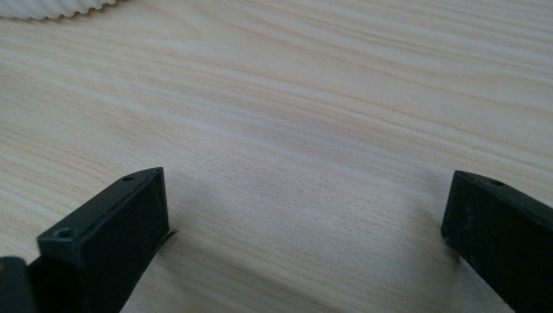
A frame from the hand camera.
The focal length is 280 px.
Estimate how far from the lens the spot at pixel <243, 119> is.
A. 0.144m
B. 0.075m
A. 0.144m
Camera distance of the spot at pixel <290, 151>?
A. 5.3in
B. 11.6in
A. 5.3in
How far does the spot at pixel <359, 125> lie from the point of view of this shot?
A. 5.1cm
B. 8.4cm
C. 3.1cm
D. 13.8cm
D. 13.8cm
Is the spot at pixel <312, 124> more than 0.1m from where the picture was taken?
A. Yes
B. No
A. Yes
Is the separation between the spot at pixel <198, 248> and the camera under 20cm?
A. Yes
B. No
A. Yes
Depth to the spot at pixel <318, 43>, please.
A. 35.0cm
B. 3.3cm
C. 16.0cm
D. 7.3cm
C. 16.0cm
